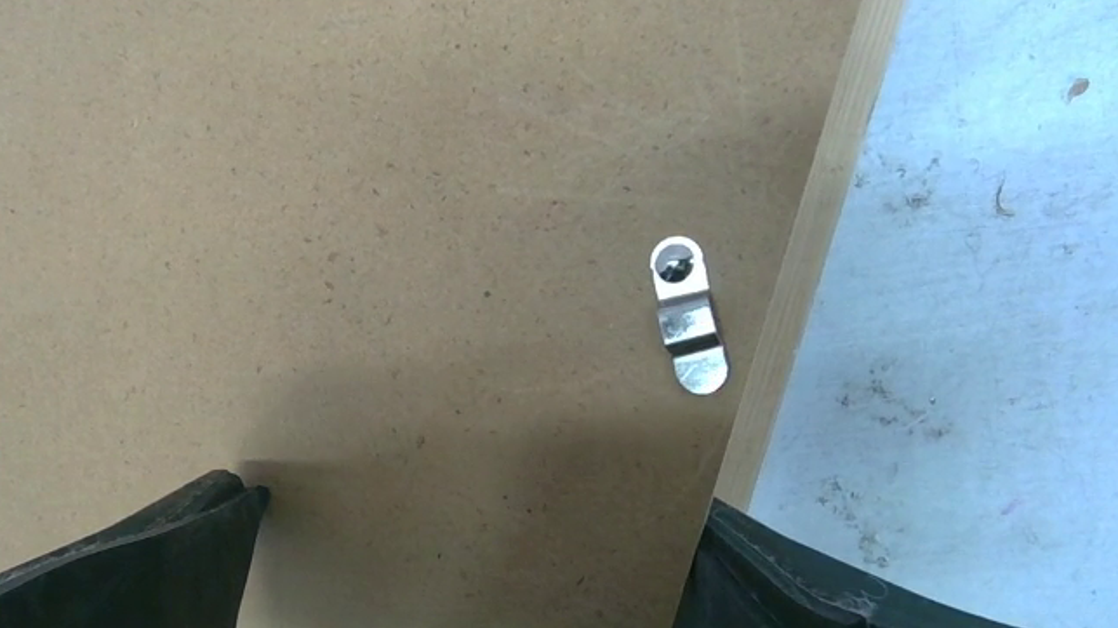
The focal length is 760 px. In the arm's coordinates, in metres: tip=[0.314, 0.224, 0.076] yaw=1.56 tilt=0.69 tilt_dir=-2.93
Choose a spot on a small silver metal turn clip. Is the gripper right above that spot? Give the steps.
Small silver metal turn clip: pixel (682, 273)
Where the gripper would land: (443, 486)
Gap right in the image ≈ 0.041 m
Gap up in the image ≈ 0.042 m
Image right, in the arm's axes = (cos(yaw), sin(yaw)) = (cos(1.56), sin(1.56)) = (0.011, 1.000)
Image up, in the arm's axes = (-sin(yaw), cos(yaw)) = (-1.000, 0.011)
Move = gap right × image right + gap up × image up = 0.041 × (0.011, 1.000) + 0.042 × (-1.000, 0.011) = (-0.042, 0.041) m
Target = tip + move = (0.314, 0.224) + (-0.042, 0.041) = (0.272, 0.265) m
Distance to move = √((-0.042)² + 0.041²) = 0.059 m
Lined up (within 0.02 m)? 0.059 ≥ 0.02, so no
